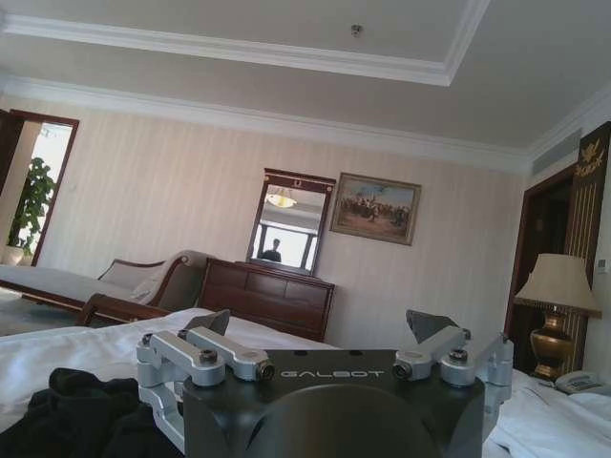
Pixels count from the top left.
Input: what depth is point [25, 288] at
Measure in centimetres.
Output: around 324.9cm
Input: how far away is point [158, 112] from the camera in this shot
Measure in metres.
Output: around 4.160m
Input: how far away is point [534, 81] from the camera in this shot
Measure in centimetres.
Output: around 251.9cm
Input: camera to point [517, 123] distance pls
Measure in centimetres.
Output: around 310.1cm
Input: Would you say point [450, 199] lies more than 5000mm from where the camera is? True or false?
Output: false
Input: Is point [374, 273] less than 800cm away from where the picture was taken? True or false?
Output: true
